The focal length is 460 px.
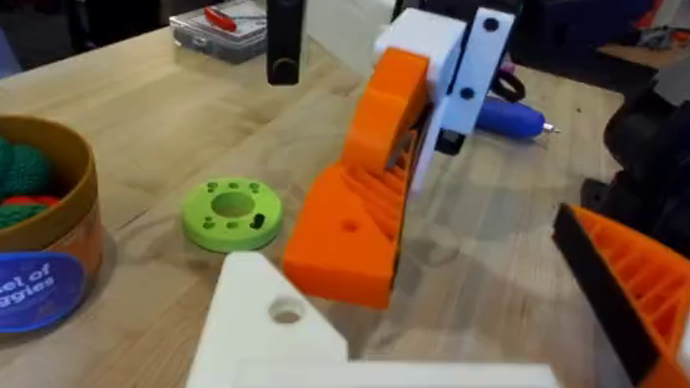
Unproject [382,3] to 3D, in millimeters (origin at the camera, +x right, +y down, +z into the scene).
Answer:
(22, -109, 263)

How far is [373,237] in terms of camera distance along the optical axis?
14.7 centimetres

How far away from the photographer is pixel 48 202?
312mm

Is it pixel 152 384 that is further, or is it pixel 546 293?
pixel 546 293

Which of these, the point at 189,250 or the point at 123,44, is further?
the point at 123,44

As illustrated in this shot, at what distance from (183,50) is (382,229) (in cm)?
66.8

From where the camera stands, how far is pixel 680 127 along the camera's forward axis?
13.31 inches

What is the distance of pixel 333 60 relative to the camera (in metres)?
0.776

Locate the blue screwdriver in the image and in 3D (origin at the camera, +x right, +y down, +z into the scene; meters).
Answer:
(511, 120), at (0.225, -0.099, 0.618)

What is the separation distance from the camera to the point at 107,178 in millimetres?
440

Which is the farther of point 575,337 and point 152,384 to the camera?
point 575,337

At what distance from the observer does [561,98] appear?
790mm

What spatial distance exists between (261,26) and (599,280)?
2.306ft

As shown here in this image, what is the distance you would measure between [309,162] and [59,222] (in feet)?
0.933

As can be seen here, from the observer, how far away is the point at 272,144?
1.751 feet

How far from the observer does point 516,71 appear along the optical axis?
86.8 cm

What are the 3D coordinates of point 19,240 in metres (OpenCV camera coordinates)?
(-0.177, 0.026, 0.247)

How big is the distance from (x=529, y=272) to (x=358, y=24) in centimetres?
27.3
